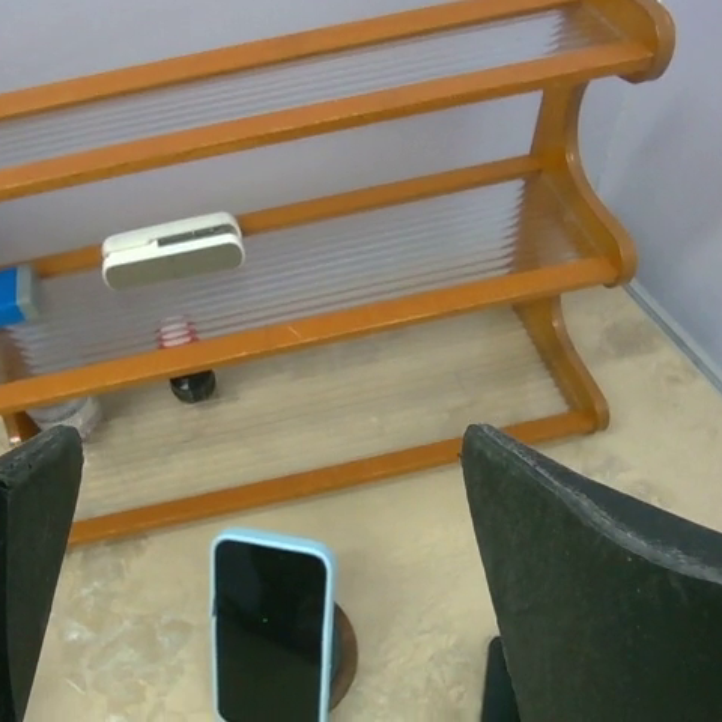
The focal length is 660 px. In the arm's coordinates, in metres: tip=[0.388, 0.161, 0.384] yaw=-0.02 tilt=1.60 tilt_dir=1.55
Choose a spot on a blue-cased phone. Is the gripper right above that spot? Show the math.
Blue-cased phone: at (273, 624)
Going straight down, the gripper lands: below the picture
Gap right in the picture ≈ -0.038 m
Gap up in the picture ≈ 0.052 m
Picture right, in the arm's axes = (cos(yaw), sin(yaw)) = (cos(-0.02), sin(-0.02)) = (1.000, -0.020)
Picture up, in the arm's axes = (-sin(yaw), cos(yaw)) = (0.020, 1.000)
Move = gap right × picture right + gap up × picture up = -0.038 × (1.000, -0.020) + 0.052 × (0.020, 1.000) = (-0.037, 0.053) m
New position = tip + move = (0.388, 0.161) + (-0.037, 0.053) = (0.351, 0.214) m
Distance to move = √((-0.037)² + 0.053²) = 0.065 m
Lined up (within 0.02 m)? 0.065 ≥ 0.02, so no
